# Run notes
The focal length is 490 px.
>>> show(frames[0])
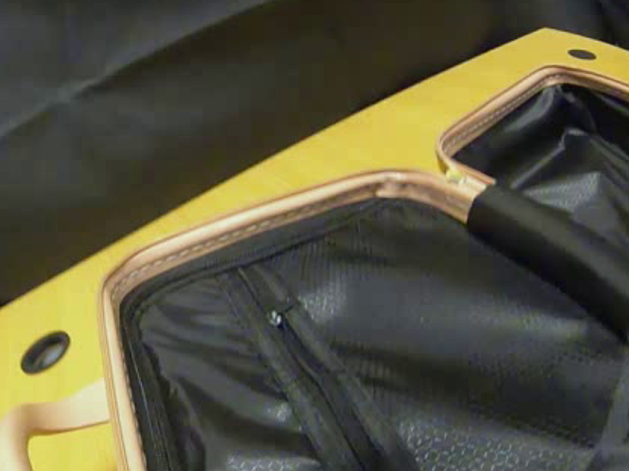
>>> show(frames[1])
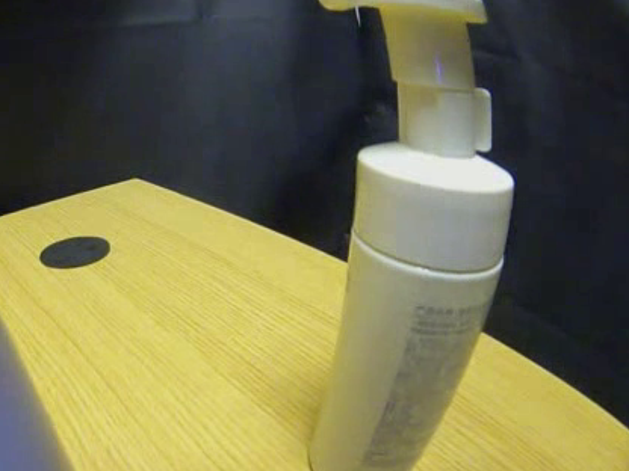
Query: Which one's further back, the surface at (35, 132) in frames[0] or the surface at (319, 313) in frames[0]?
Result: The surface at (35, 132) in frames[0]
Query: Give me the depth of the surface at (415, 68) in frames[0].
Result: 0.586 meters
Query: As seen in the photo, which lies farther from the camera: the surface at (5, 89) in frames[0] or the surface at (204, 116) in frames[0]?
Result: The surface at (204, 116) in frames[0]
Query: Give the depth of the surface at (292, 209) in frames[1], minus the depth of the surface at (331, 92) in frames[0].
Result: 0.106 meters
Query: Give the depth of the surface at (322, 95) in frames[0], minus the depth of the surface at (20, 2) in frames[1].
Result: 0.196 meters
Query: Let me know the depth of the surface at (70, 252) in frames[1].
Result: 0.310 meters
